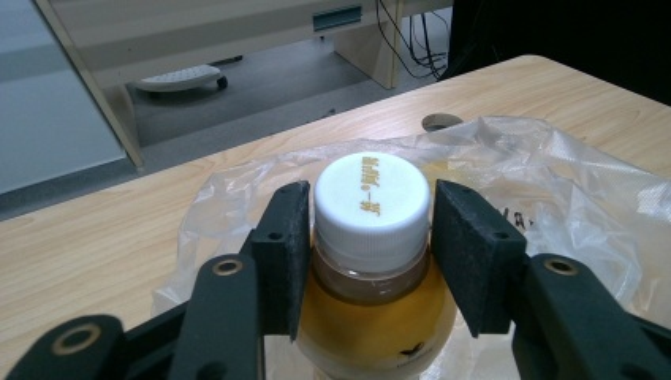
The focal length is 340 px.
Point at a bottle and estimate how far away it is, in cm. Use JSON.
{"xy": [379, 312], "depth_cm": 8.2}
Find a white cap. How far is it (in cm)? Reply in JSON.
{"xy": [371, 187], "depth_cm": 7.4}
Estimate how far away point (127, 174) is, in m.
1.26
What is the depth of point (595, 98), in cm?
41.9
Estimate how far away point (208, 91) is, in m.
1.72
